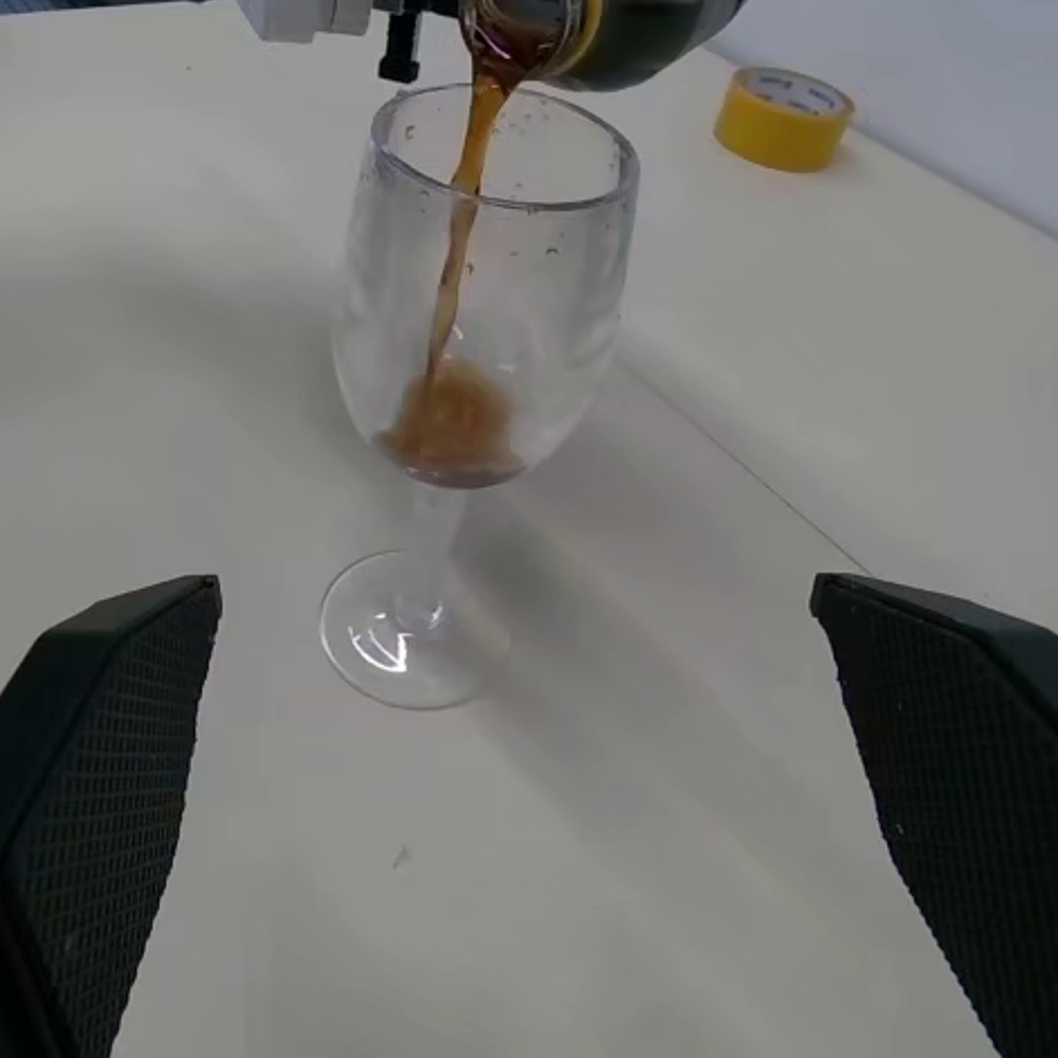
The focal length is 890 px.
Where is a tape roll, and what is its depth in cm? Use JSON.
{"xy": [785, 115], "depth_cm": 62.4}
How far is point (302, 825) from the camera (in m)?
0.265
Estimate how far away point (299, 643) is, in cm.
31.0
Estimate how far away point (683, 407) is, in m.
0.435
